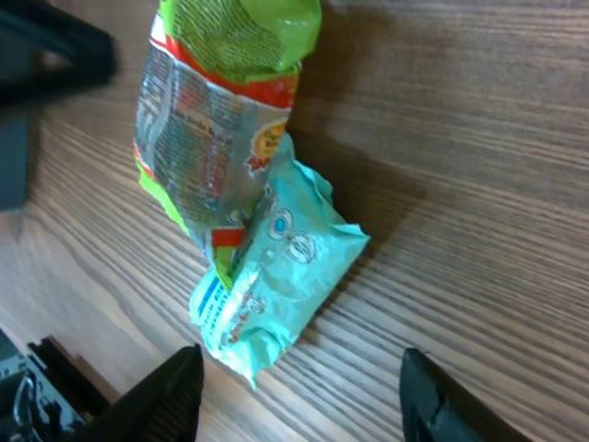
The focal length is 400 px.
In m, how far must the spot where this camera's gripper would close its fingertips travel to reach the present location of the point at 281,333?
0.10

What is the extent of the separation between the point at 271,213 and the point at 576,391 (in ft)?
0.45

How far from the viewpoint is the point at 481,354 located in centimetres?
16.3

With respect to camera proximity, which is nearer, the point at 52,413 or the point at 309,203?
the point at 309,203

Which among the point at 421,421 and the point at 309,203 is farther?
the point at 309,203

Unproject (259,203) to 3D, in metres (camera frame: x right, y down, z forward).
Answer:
(-0.017, -0.009, 0.195)

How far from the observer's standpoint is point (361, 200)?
188mm

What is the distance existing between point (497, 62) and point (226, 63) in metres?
0.11

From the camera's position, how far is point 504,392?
0.16 m

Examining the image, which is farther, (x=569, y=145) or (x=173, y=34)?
(x=173, y=34)

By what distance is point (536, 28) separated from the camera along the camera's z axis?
0.14 meters

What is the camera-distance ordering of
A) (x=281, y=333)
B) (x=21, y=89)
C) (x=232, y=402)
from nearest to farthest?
(x=21, y=89) → (x=281, y=333) → (x=232, y=402)

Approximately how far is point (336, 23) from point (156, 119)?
0.337ft

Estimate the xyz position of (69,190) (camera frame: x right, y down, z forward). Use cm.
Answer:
(-20.3, -2.7, 35.9)

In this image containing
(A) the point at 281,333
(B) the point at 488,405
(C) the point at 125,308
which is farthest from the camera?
(C) the point at 125,308

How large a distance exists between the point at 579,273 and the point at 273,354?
140 millimetres

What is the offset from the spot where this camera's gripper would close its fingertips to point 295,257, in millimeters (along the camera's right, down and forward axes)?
(-1, -19, 77)

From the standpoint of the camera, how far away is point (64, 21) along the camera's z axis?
0.14m

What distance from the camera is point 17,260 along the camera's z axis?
1.482 feet

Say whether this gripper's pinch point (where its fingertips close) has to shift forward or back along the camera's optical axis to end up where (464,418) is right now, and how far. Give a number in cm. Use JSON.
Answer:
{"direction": "back", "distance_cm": 3.4}

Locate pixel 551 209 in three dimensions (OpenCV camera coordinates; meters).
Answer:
(0.094, -0.004, 0.142)

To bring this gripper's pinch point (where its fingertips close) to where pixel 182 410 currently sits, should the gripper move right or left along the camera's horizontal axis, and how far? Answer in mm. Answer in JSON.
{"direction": "left", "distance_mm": 24}

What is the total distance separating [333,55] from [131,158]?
7.01 inches

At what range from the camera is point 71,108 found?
339mm

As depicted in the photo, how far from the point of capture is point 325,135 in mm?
195

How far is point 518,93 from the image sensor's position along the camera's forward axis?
5.68 inches

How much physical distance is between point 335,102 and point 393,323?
10.8 centimetres
